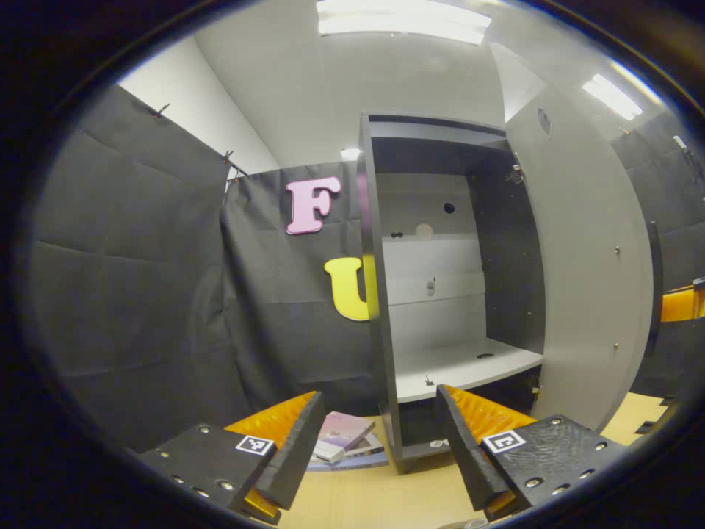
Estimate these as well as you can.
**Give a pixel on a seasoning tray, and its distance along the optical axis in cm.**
This photo doesn't show any seasoning tray.

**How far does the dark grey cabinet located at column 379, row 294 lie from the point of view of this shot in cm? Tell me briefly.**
Maybe 36.4 centimeters.

